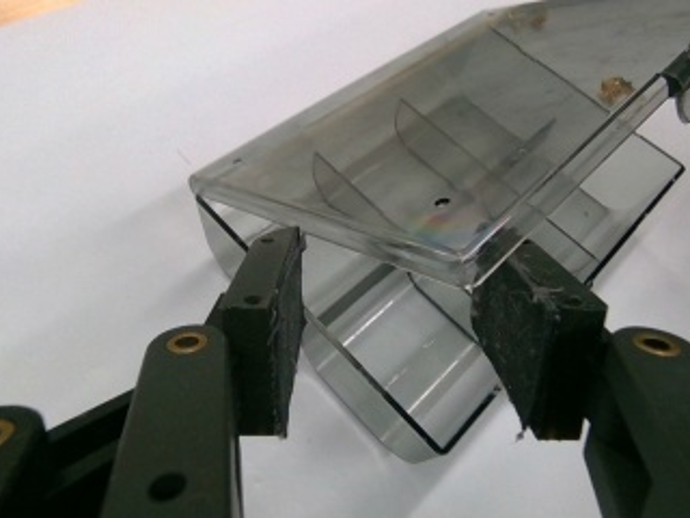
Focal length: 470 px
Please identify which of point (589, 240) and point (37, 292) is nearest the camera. point (37, 292)
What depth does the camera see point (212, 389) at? approx. 2.5 in
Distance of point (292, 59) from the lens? approx. 11.2 in
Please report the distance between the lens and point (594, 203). approx. 9.9 in
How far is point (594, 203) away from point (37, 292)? approx. 10.7 in
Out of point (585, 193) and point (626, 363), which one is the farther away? point (585, 193)
